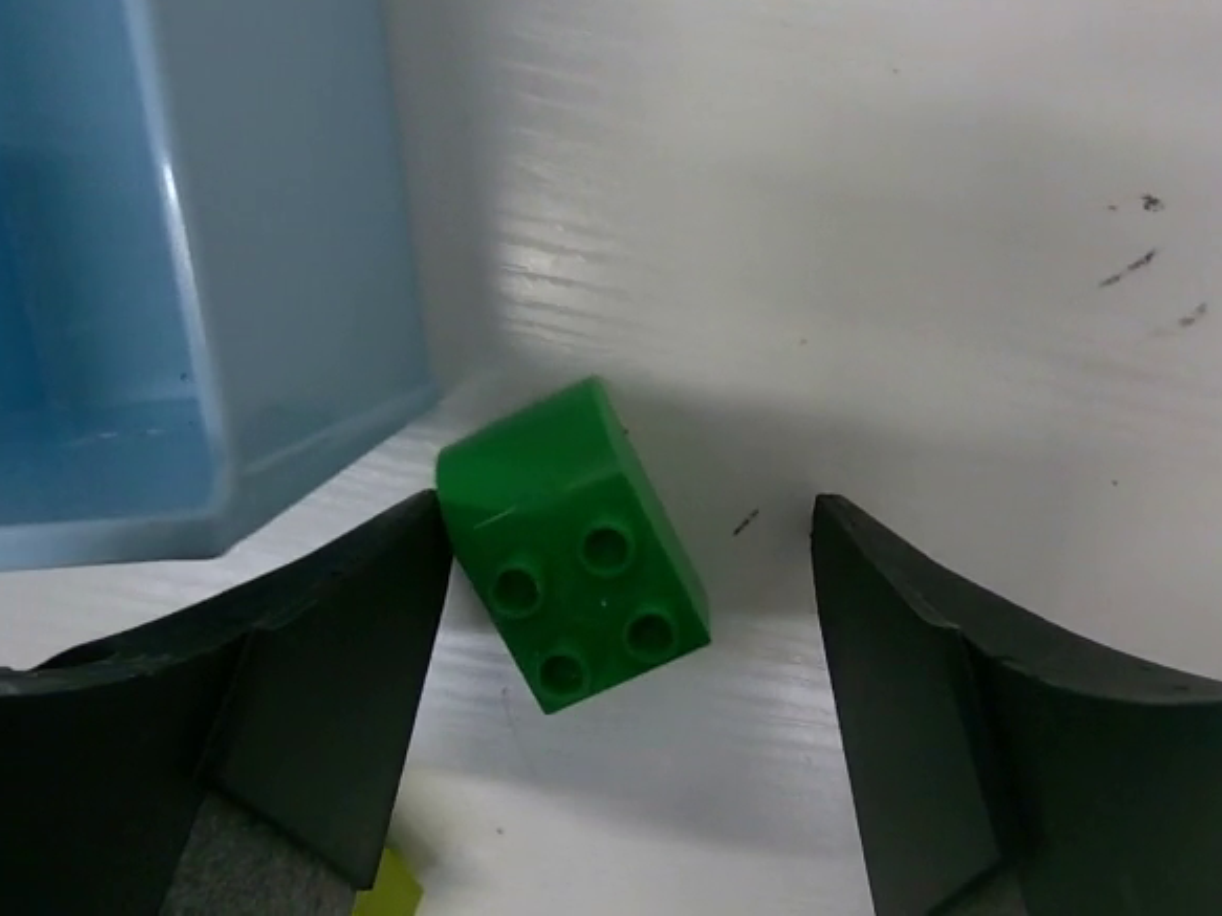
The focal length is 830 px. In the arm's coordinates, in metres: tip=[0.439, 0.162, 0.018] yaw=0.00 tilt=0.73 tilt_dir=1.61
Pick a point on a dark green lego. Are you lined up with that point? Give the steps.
Dark green lego: pixel (564, 539)
Going straight down, the gripper lands at: (627, 512)
Error right in the image ≈ -0.008 m
Error up in the image ≈ 0.002 m
Image right, in the arm's axes = (cos(yaw), sin(yaw)) = (cos(0.00), sin(0.00)) = (1.000, 0.000)
Image up, in the arm's axes = (-sin(yaw), cos(yaw)) = (0.000, 1.000)
Move = error right * image right + error up * image up = -0.008 * (1.000, 0.000) + 0.002 * (0.000, 1.000) = (-0.008, 0.002) m
New position = tip + move = (0.439, 0.162) + (-0.008, 0.002) = (0.431, 0.164) m
Length of the move = sqrt((-0.008)^2 + 0.002^2) = 0.008 m
Lined up (within 0.02 m)? 0.008 < 0.02, so yes
